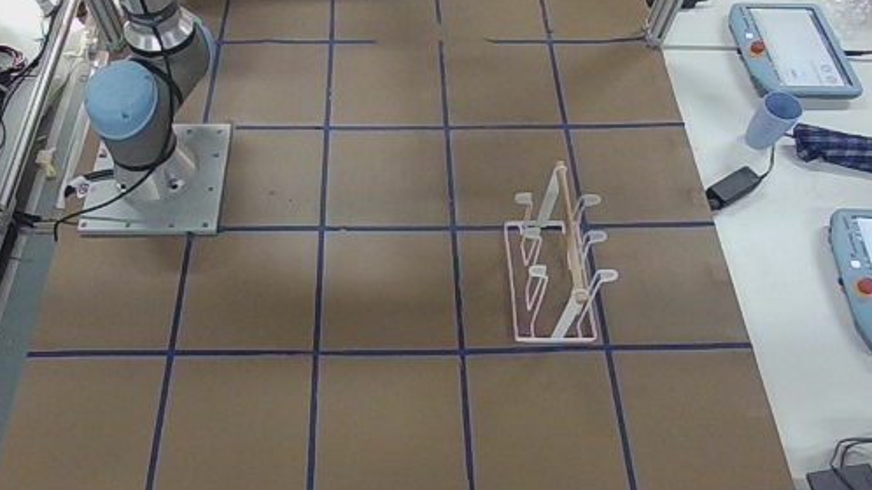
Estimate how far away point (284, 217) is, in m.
1.19
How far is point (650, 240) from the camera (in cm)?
116.1
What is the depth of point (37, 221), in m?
2.17
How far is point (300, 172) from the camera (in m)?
1.25
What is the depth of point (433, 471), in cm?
96.9
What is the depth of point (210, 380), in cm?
104.1
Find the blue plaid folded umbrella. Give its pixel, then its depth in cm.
(813, 142), 132.9 cm
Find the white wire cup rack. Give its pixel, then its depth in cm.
(552, 287), 111.5 cm
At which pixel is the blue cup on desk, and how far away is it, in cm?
(780, 111), 130.9 cm
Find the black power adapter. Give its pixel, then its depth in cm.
(724, 191), 128.2 cm
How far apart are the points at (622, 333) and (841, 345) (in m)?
0.42
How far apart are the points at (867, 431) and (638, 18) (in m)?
0.93
